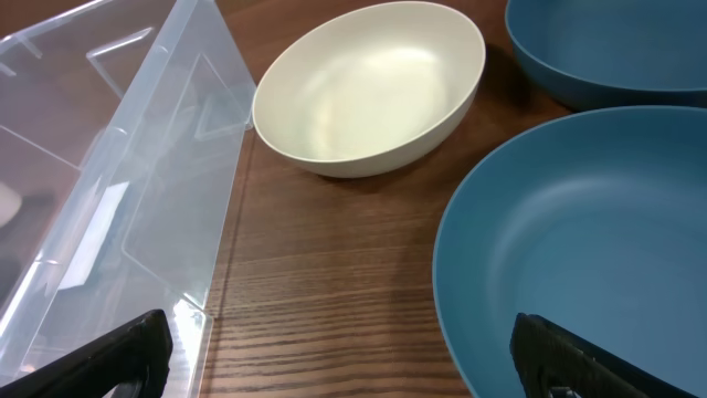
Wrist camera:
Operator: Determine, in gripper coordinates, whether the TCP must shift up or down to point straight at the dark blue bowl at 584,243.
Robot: down
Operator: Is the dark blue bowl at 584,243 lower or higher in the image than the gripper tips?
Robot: higher
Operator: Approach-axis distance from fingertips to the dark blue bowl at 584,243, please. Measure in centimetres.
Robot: 11.2
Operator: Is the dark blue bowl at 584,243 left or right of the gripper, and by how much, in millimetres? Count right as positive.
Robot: +140
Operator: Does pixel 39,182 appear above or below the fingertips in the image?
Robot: above
